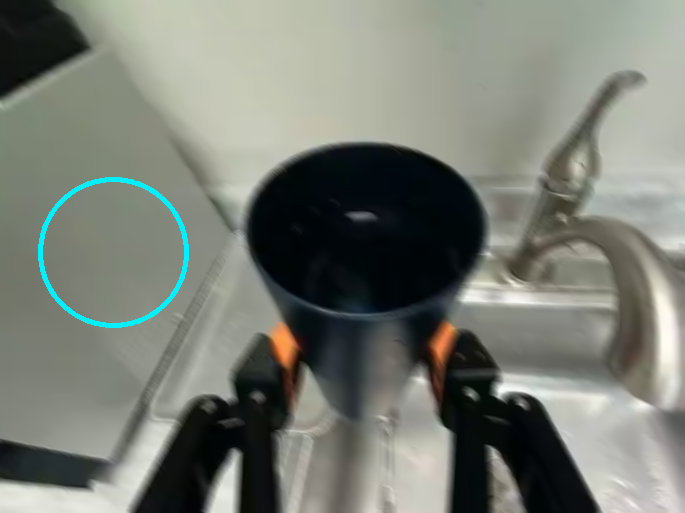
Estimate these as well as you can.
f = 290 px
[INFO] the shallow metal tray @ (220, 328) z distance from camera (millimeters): 444
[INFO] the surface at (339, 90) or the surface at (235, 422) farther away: surface at (339, 90)
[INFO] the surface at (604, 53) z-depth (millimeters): 295
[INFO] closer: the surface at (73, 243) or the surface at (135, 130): surface at (73, 243)
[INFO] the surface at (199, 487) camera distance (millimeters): 104
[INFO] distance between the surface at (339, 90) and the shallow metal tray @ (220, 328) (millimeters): 370
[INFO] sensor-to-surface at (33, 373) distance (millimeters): 259
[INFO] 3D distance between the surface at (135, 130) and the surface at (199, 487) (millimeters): 387
